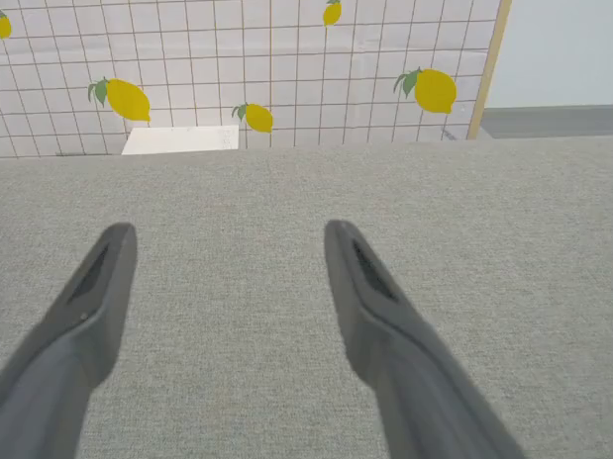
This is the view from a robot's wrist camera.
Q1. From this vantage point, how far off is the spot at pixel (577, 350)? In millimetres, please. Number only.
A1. 277

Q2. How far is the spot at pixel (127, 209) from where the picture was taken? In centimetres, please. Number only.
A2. 35.5

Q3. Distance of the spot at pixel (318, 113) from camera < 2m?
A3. yes

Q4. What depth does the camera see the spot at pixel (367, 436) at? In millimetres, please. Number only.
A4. 229

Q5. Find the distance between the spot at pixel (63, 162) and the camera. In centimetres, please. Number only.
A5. 42.4

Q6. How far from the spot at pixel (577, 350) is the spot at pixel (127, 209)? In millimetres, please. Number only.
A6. 296

